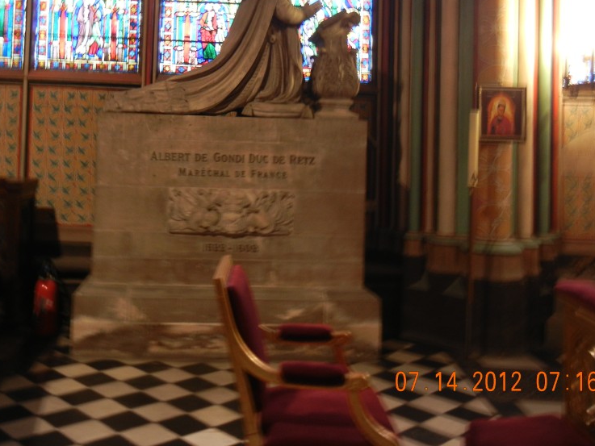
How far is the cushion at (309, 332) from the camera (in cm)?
310.0
